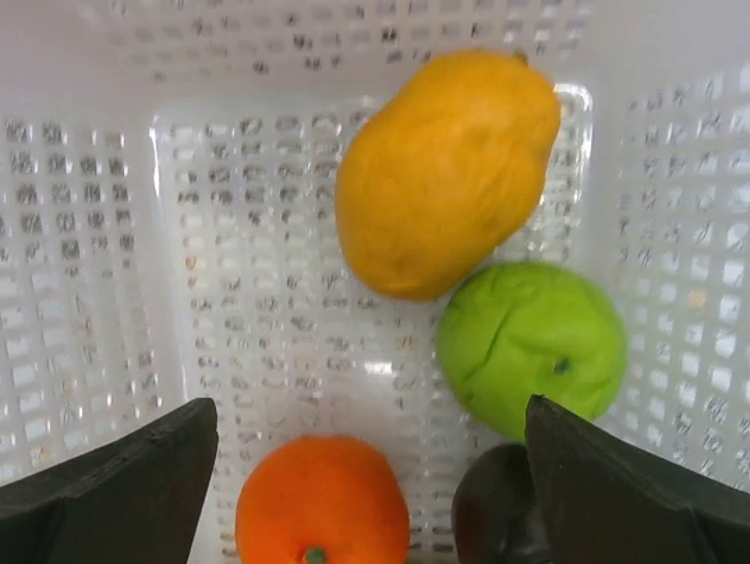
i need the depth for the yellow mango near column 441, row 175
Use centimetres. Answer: Depth: 17.0 cm.
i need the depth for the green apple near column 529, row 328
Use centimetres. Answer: Depth: 17.4 cm.
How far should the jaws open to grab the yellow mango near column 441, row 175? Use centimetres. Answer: Roughly 6.0 cm.
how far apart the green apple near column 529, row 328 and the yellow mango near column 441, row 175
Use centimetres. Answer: My estimate is 5.5 cm.
